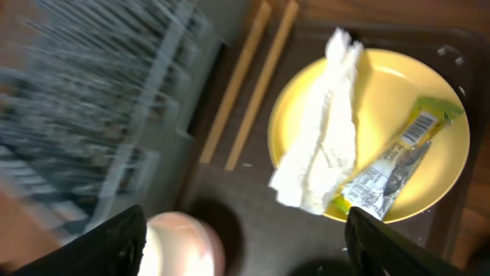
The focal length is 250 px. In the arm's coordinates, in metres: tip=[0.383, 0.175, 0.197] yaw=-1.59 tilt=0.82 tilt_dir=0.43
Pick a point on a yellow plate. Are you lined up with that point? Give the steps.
Yellow plate: pixel (390, 84)
Going straight down, the gripper lands at: (321, 217)
Error right in the picture: about 0.084 m
Error up in the picture: about 0.136 m
Picture right, in the arm's axes = (cos(yaw), sin(yaw)) = (cos(-1.59), sin(-1.59)) = (-0.019, -1.000)
Picture up, in the arm's axes = (-sin(yaw), cos(yaw)) = (1.000, -0.019)
Move = error right * picture right + error up * picture up = 0.084 * (-0.019, -1.000) + 0.136 * (1.000, -0.019) = (0.134, -0.087) m
Goal = tip + move = (0.383, 0.175) + (0.134, -0.087) = (0.517, 0.088) m
Length of the move = sqrt(0.134^2 + (-0.087)^2) = 0.160 m
Lined up (within 0.02 m)? 0.160 >= 0.02, so no
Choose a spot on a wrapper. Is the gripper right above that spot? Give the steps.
Wrapper: pixel (398, 157)
Going straight down, the gripper lands at: (321, 217)
Error right in the picture: about 0.078 m
Error up in the picture: about 0.055 m
Picture right, in the arm's axes = (cos(yaw), sin(yaw)) = (cos(-1.59), sin(-1.59)) = (-0.019, -1.000)
Picture up, in the arm's axes = (-sin(yaw), cos(yaw)) = (1.000, -0.019)
Move = error right * picture right + error up * picture up = 0.078 * (-0.019, -1.000) + 0.055 * (1.000, -0.019) = (0.054, -0.079) m
Goal = tip + move = (0.383, 0.175) + (0.054, -0.079) = (0.437, 0.096) m
Length of the move = sqrt(0.054^2 + (-0.079)^2) = 0.096 m
Lined up (within 0.02 m)? 0.096 >= 0.02, so no
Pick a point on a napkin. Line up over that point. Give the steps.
Napkin: pixel (321, 146)
Going straight down, the gripper lands at: (321, 217)
Error right in the picture: about 0.009 m
Error up in the picture: about 0.076 m
Picture right, in the arm's axes = (cos(yaw), sin(yaw)) = (cos(-1.59), sin(-1.59)) = (-0.019, -1.000)
Picture up, in the arm's axes = (-sin(yaw), cos(yaw)) = (1.000, -0.019)
Move = error right * picture right + error up * picture up = 0.009 * (-0.019, -1.000) + 0.076 * (1.000, -0.019) = (0.076, -0.010) m
Goal = tip + move = (0.383, 0.175) + (0.076, -0.010) = (0.459, 0.165) m
Length of the move = sqrt(0.076^2 + (-0.010)^2) = 0.077 m
Lined up already (within 0.02 m)? 0.077 >= 0.02, so no
